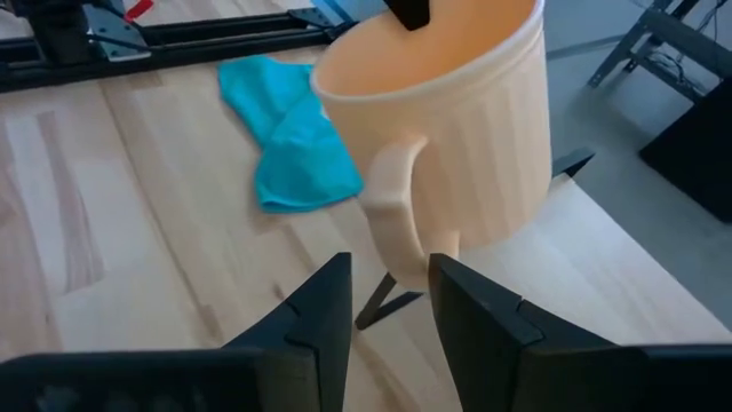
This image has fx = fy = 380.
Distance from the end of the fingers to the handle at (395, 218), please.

about 1.5 centimetres

